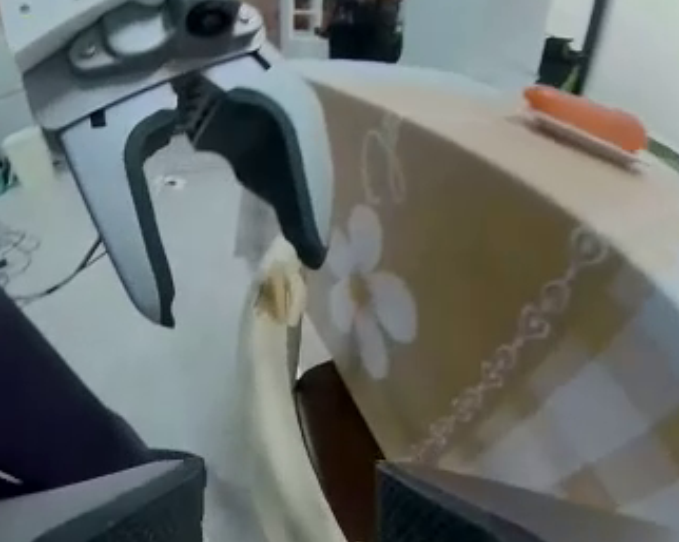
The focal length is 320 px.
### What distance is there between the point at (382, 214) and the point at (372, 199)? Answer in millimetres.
18

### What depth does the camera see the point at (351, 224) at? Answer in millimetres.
317

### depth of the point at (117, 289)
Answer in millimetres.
1057

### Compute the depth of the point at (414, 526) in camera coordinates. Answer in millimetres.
65

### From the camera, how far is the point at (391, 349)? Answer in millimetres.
304

